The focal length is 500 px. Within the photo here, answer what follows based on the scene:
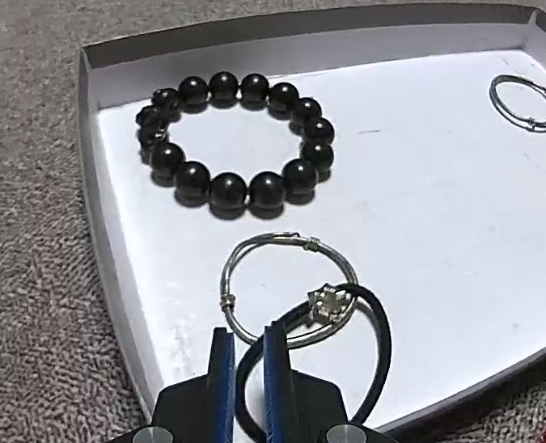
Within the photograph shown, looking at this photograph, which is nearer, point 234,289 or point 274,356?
point 274,356

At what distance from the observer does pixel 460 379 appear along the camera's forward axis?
0.493 feet

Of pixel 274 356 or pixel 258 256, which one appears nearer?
pixel 274 356

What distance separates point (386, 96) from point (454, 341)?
14.1 centimetres

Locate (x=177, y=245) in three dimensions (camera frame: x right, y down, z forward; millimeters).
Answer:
(-34, 9, 178)

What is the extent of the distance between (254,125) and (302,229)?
63 mm

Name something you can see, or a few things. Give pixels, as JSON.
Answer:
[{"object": "thin silver bangle", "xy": [288, 289]}, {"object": "white tray", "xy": [106, 204]}]

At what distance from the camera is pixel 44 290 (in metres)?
0.163

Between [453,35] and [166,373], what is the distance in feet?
0.841

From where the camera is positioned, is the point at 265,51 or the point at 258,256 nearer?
the point at 258,256

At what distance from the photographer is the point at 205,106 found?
0.231 metres

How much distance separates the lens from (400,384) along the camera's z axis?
149 millimetres

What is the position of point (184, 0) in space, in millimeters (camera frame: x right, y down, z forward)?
(-59, -151, 313)

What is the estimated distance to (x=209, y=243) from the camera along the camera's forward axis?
0.590ft

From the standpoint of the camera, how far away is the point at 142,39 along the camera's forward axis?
0.215 m

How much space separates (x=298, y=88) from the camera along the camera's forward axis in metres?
0.248

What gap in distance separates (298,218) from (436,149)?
0.276 feet

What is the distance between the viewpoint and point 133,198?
19.0 centimetres
